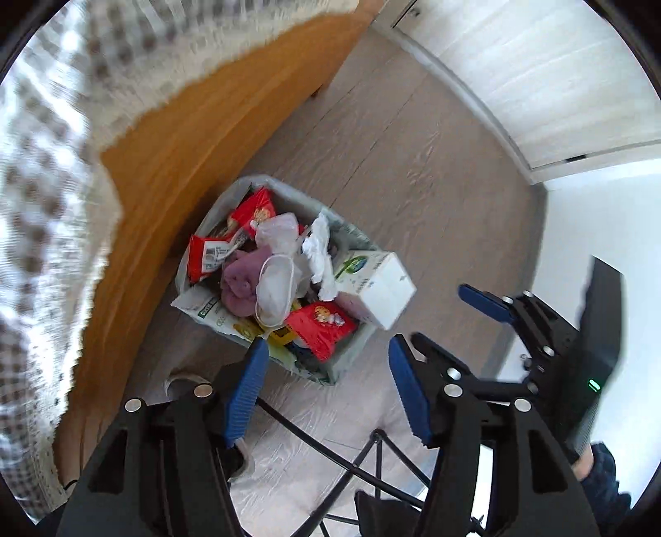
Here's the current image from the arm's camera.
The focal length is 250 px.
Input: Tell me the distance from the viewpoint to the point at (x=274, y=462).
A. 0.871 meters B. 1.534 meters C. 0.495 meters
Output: C. 0.495 meters
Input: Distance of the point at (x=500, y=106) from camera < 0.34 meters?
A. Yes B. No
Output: B. No
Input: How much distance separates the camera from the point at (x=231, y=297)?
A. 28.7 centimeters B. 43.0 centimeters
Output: A. 28.7 centimeters
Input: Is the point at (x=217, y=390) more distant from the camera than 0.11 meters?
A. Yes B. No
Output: B. No
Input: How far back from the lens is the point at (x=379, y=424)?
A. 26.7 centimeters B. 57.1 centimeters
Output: B. 57.1 centimeters
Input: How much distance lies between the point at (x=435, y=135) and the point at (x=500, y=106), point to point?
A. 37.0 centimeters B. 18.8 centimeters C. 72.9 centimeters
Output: A. 37.0 centimeters
